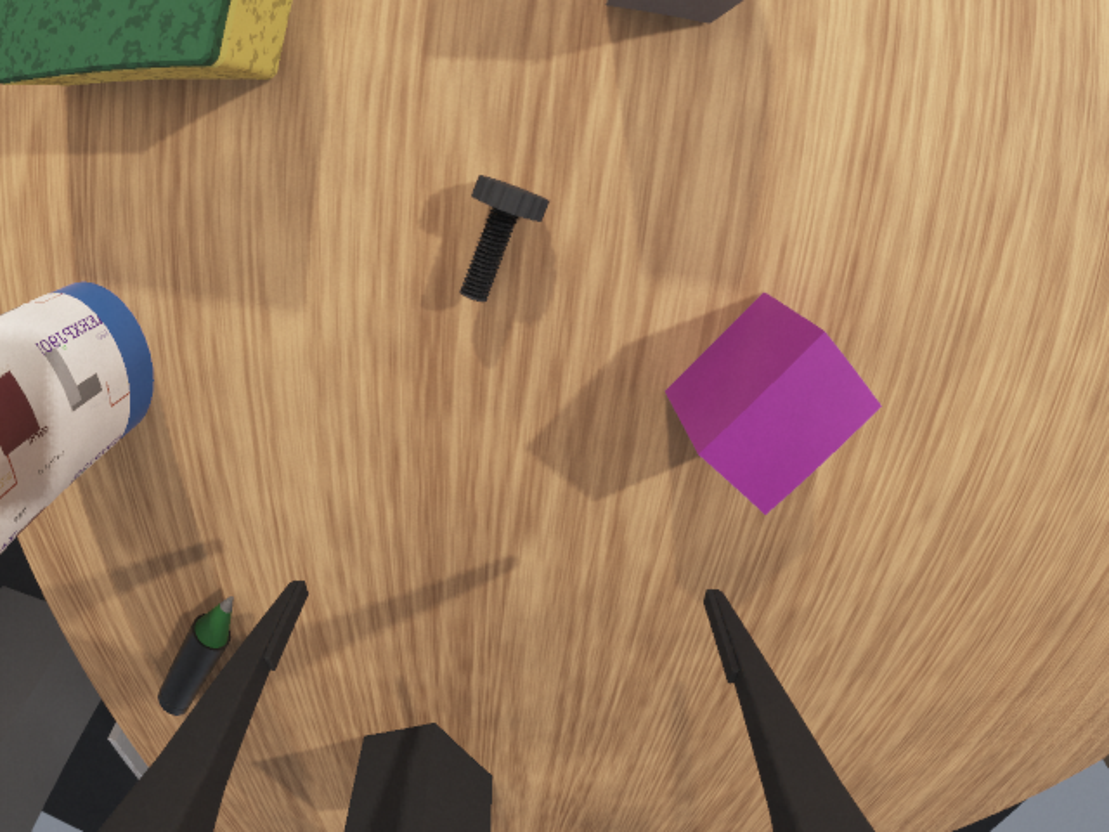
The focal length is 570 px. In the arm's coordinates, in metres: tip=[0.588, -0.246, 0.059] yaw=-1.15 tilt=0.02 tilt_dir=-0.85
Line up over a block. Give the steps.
Block: pixel (770, 401)
Spot straight below the gripper: (507, 496)
Error right in the image ≈ 0.065 m
Error up in the image ≈ 0.052 m
Image right, in the arm's axes = (cos(yaw), sin(yaw)) = (cos(-1.15), sin(-1.15)) = (0.408, -0.913)
Image up, in the arm's axes = (-sin(yaw), cos(yaw)) = (0.913, 0.408)
Move = error right * image right + error up * image up = 0.065 * (0.408, -0.913) + 0.052 * (0.913, 0.408) = (0.074, -0.038) m
New position = tip + move = (0.588, -0.246) + (0.074, -0.038) = (0.662, -0.284) m
Distance to move = sqrt(0.074^2 + (-0.038)^2) = 0.083 m
Lined up before the move (within 0.02 m)? 0.083 >= 0.02, so no
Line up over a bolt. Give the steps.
Bolt: pixel (498, 231)
Spot straight below the gripper: (507, 496)
Error right in the image ≈ -0.001 m
Error up in the image ≈ 0.086 m
Image right, in the arm's axes = (cos(yaw), sin(yaw)) = (cos(-1.15), sin(-1.15)) = (0.408, -0.913)
Image up, in the arm's axes = (-sin(yaw), cos(yaw)) = (0.913, 0.408)
Move = error right * image right + error up * image up = -0.001 * (0.408, -0.913) + 0.086 * (0.913, 0.408) = (0.078, 0.036) m
New position = tip + move = (0.588, -0.246) + (0.078, 0.036) = (0.666, -0.210) m
Distance to move = sqrt(0.078^2 + 0.036^2) = 0.086 m
Lined up before the move (within 0.02 m)? 0.086 >= 0.02, so no
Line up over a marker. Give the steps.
Marker: pixel (196, 659)
Spot straight below the gripper: (507, 496)
Error right in the image ≈ -0.138 m
Error up in the image ≈ -0.078 m
Image right, in the arm's axes = (cos(yaw), sin(yaw)) = (cos(-1.15), sin(-1.15)) = (0.408, -0.913)
Image up, in the arm's axes = (-sin(yaw), cos(yaw)) = (0.913, 0.408)
Move = error right * image right + error up * image up = -0.138 * (0.408, -0.913) + (-0.078) * (0.913, 0.408) = (-0.128, 0.094) m
New position = tip + move = (0.588, -0.246) + (-0.128, 0.094) = (0.460, -0.152) m
Distance to move = sqrt((-0.128)^2 + 0.094^2) = 0.159 m
Lined up before the move (within 0.02 m)? 0.159 >= 0.02, so no
